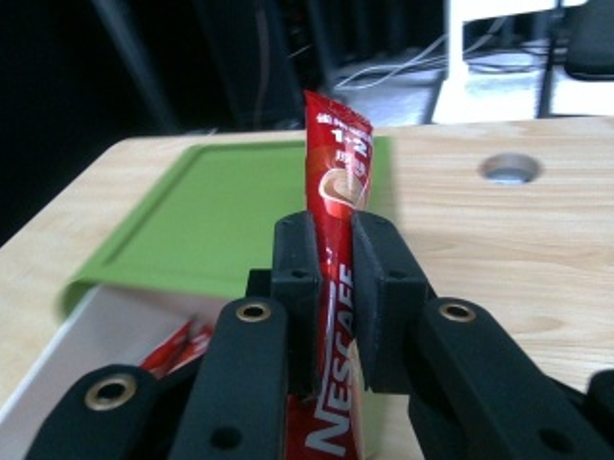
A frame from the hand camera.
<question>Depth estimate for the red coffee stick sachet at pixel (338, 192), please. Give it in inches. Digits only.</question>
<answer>4.3</answer>
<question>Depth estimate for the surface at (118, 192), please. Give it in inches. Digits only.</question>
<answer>20.9</answer>
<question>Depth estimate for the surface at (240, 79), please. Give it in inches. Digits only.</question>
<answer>52.7</answer>
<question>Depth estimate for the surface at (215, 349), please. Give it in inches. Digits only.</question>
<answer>2.4</answer>
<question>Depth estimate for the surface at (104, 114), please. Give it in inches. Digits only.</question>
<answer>39.6</answer>
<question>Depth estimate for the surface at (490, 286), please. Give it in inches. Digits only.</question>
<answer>11.7</answer>
